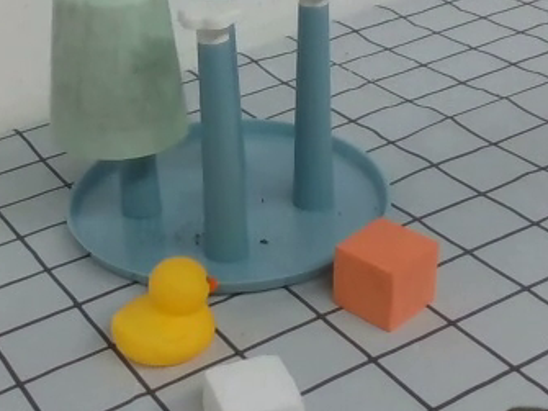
- i need the depth for the point at (396, 28)
Use cm. Answer in a sentence.
- Measured from the camera, the point at (396, 28) is 86.7 centimeters away.
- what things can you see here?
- rubber duck, orange cube, white block, green cup, blue rack
- By how much does the camera's distance to the point at (380, 321) exceed its distance to the point at (269, 370)? Use cm. Answer in a sentence.
- The front-to-back separation from the point at (269, 370) back to the point at (380, 321) is 6.7 centimeters.
- The point at (401, 172) or the point at (94, 410): which one is nearer the camera? Answer in a sentence.
- Out of the point at (401, 172) and the point at (94, 410), closest to the camera is the point at (94, 410).
- What's the depth to the cup located at (115, 61)? Use cm. Answer in a sentence.
- The camera's distance to the cup located at (115, 61) comes out to 52.7 centimeters.
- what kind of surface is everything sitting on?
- a light surface with a dark grid pattern
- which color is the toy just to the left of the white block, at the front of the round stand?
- yellow
